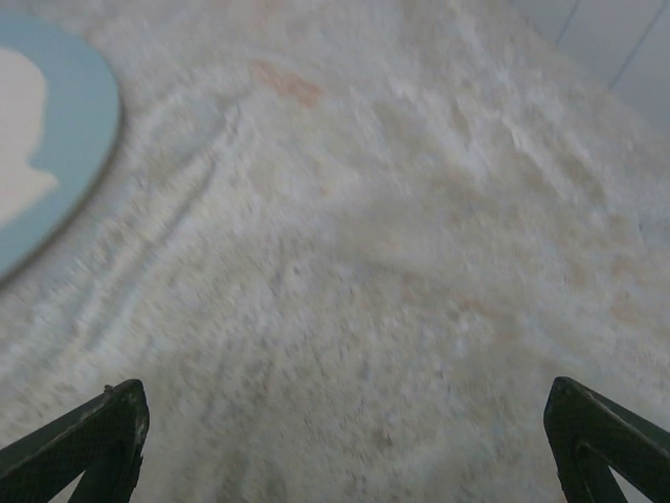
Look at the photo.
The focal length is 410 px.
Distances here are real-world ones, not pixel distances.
**How far does pixel 394,80 sit from pixel 56,247? No need to be exact. Say it as you would aloud.**
one hundred eighty-two millimetres

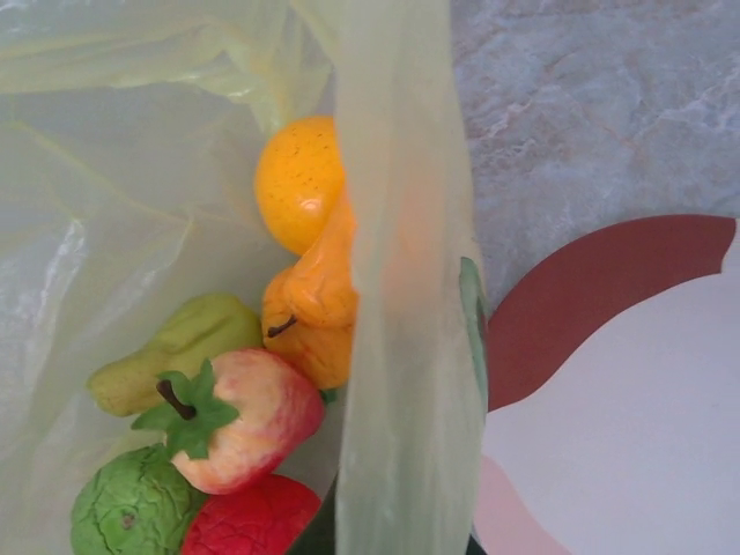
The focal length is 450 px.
**How far does pixel 622,100 sit from pixel 217,124? No need to be exact. Say it as you would aloud.**
two hundred sixty-seven millimetres

